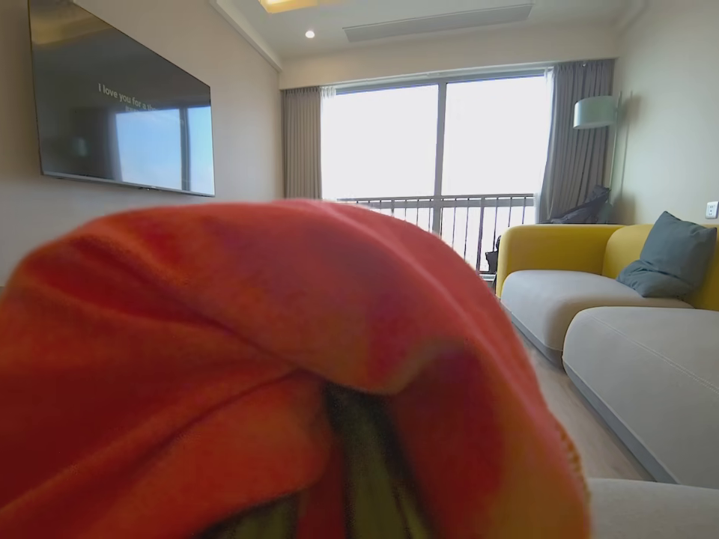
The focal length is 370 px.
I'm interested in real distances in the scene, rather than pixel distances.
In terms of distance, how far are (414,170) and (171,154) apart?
257.2cm

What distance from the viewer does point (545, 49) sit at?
359.5 cm

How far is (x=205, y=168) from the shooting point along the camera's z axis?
2428 mm

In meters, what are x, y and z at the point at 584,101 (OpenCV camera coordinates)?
(1.906, -1.431, 3.349)

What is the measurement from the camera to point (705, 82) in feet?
7.307

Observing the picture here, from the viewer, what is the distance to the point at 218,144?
2735 mm

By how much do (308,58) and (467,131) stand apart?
6.042 ft

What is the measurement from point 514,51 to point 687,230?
274.9cm

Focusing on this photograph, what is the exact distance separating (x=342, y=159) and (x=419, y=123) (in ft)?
2.870

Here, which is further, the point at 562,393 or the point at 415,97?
the point at 415,97

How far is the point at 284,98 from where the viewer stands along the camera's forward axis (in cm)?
386.2

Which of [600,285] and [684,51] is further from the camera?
[684,51]

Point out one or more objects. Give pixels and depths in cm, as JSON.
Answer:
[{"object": "wall screen", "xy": [122, 113], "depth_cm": 173.6}]

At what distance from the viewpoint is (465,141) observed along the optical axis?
3922mm

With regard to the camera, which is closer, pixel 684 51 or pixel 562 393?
pixel 562 393

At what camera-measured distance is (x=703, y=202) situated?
7.169 ft

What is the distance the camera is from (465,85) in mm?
3905

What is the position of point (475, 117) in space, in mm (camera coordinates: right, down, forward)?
(1158, -1527, 3895)
